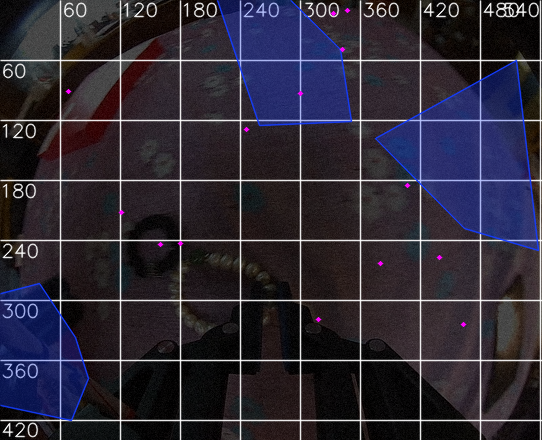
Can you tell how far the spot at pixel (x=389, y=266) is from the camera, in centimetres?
12.6 cm.
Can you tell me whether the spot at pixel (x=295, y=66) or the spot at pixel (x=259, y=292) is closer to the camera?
The spot at pixel (x=259, y=292).
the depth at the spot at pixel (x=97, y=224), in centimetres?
16.3 cm.
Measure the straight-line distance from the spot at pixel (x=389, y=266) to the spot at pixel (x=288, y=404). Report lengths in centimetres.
12.3 cm.
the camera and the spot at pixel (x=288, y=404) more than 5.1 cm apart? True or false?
True.
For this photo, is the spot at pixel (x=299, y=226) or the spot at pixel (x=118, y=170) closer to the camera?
The spot at pixel (x=299, y=226).
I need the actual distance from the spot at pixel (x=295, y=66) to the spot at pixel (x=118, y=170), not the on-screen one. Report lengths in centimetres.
23.0 cm.
